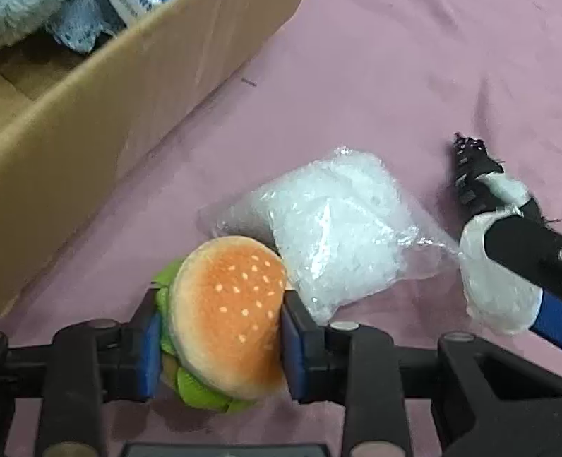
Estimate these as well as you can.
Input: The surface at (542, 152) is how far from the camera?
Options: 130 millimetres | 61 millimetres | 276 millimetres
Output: 276 millimetres
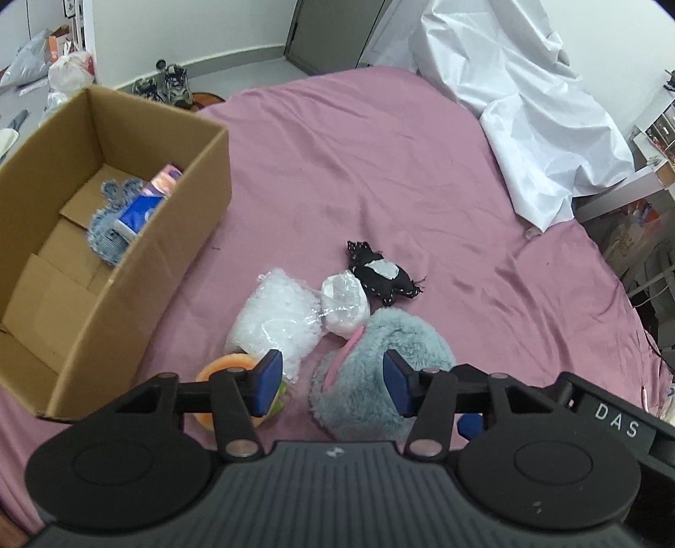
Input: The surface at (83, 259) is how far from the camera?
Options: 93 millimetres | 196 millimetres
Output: 196 millimetres
